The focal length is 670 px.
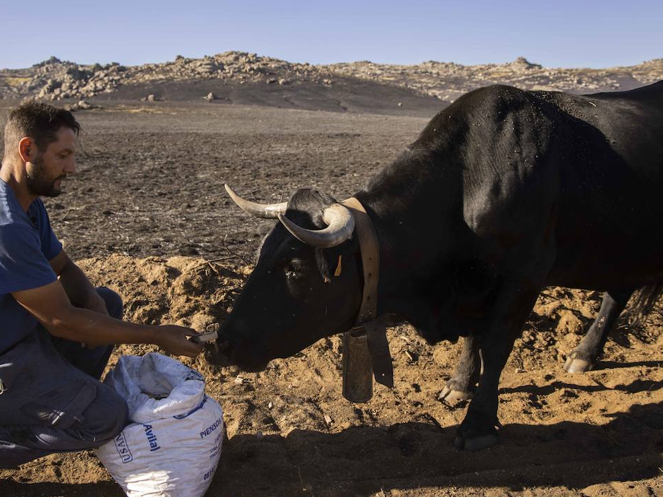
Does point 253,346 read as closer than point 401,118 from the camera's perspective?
Yes

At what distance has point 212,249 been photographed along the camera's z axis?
7616 millimetres

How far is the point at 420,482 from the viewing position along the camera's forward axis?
12.3 feet

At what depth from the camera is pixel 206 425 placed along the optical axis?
11.3ft

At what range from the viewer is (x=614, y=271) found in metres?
5.01

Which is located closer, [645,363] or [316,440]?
[316,440]

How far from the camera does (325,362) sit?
5.39 meters

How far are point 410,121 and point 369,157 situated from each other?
600 inches

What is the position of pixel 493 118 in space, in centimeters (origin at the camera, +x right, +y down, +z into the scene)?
(105, -85, 444)

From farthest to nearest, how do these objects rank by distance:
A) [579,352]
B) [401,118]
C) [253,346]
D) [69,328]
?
[401,118], [579,352], [253,346], [69,328]

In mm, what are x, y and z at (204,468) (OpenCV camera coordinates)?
(-646, 1119, 3396)

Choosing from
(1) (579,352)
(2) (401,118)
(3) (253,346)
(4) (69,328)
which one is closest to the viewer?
(4) (69,328)

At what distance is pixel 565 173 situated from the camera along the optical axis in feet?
14.6

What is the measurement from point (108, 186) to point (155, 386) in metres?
8.44

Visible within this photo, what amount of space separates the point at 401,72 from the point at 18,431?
228 ft

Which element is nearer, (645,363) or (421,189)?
(421,189)

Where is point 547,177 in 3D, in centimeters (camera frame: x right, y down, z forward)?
(134, -45, 428)

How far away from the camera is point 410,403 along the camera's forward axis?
16.0 feet

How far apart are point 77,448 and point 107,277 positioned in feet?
9.61

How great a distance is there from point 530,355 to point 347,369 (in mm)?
2363

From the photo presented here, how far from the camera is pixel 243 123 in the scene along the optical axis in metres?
27.2

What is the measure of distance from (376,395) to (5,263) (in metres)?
2.85

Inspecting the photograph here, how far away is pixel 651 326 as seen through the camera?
6538mm
